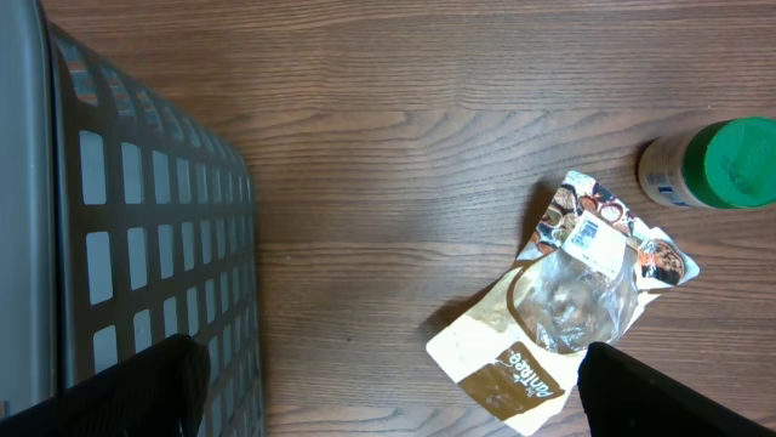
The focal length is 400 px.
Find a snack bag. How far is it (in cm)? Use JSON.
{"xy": [597, 266], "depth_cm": 32.5}
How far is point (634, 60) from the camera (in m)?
0.358
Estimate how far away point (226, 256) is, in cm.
26.5
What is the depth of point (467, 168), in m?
0.370
